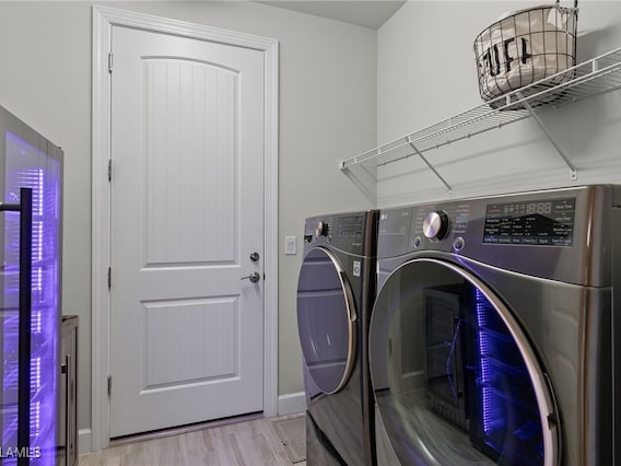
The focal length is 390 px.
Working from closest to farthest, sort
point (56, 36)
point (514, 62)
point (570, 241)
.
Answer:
point (570, 241)
point (514, 62)
point (56, 36)

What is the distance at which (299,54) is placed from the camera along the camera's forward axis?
246 centimetres

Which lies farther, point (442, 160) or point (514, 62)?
point (442, 160)

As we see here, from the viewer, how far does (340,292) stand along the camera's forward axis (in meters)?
1.41

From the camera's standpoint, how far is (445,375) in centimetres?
95

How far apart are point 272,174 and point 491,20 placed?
1349mm

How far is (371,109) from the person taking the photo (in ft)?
8.61

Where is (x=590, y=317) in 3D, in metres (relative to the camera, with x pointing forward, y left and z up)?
(0.63, -0.45, -0.14)

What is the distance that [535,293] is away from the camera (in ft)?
2.29

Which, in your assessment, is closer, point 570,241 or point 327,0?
point 570,241

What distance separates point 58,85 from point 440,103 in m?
1.92

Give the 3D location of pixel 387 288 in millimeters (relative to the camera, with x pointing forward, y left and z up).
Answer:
(1143, -224, -161)

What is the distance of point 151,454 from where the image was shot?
1991 millimetres

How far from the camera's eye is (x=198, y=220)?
225cm

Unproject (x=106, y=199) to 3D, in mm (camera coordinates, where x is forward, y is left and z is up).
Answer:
(2058, 1056, 172)

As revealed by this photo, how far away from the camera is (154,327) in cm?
217

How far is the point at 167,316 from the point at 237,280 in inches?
16.8

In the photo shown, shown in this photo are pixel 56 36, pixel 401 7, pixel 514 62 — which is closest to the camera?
pixel 514 62

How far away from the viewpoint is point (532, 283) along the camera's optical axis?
0.70 m

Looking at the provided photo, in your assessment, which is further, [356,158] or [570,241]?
[356,158]

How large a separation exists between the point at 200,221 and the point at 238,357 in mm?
826

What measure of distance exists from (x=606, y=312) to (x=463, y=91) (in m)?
1.50

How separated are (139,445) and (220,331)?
2.26 feet
